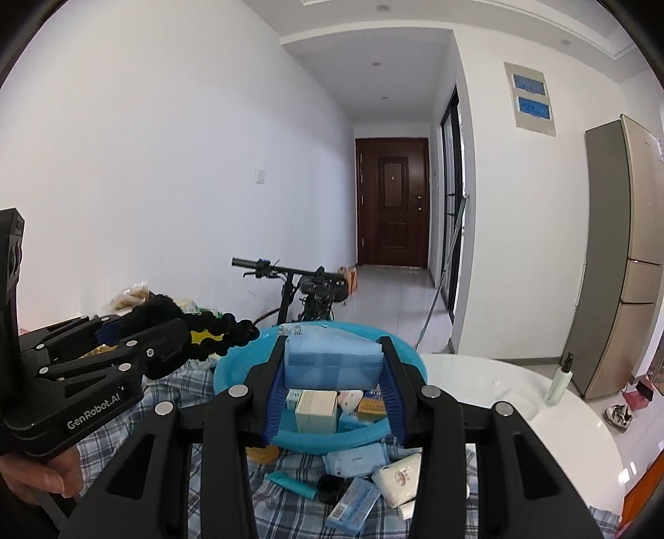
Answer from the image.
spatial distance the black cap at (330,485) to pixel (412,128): 4351 mm
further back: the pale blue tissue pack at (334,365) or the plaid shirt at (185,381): The plaid shirt
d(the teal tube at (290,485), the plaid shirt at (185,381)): 271 mm
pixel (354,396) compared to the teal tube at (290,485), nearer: The teal tube at (290,485)
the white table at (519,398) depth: 370 mm
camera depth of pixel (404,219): 3979 mm
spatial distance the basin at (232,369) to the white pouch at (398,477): 313 mm
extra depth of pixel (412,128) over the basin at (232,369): 3042 mm
